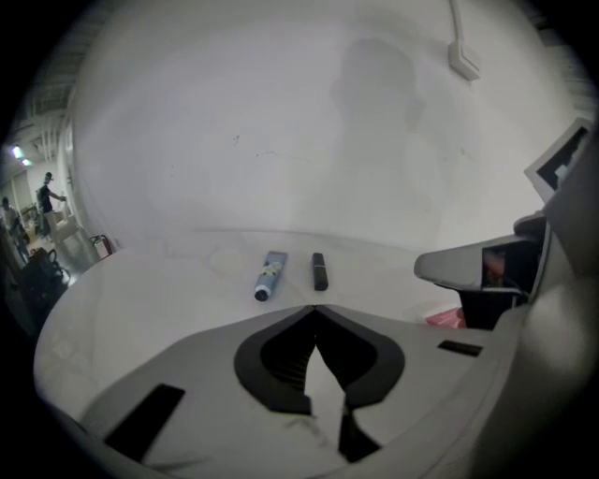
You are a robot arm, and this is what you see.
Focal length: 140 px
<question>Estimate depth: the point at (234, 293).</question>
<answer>Approx. 18.1 cm.</answer>
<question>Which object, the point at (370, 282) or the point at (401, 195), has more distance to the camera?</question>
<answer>The point at (401, 195).</answer>
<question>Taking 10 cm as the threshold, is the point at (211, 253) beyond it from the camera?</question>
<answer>Yes.</answer>
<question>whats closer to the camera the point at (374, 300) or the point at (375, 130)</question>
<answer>The point at (374, 300).</answer>
